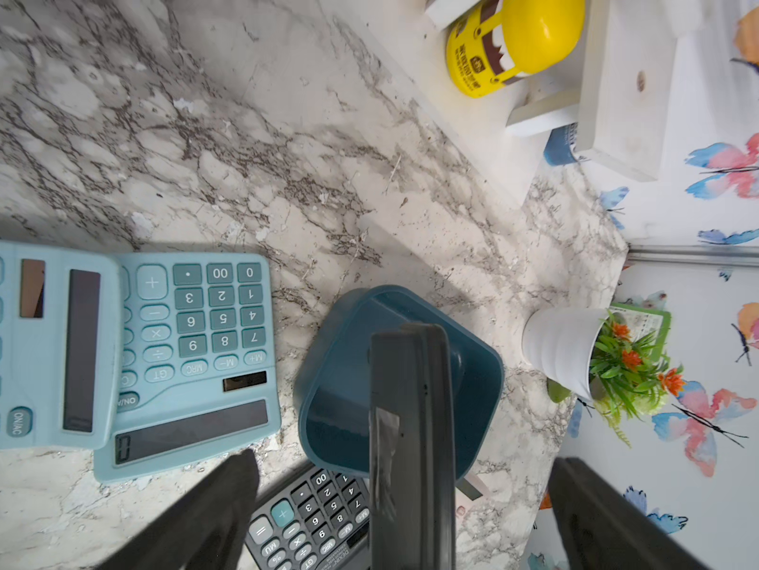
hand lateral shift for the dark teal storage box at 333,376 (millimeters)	left: 72
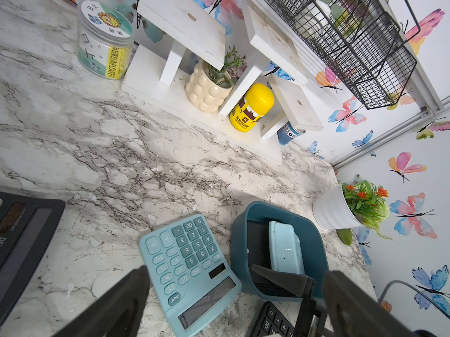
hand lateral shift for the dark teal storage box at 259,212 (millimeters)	right: 54
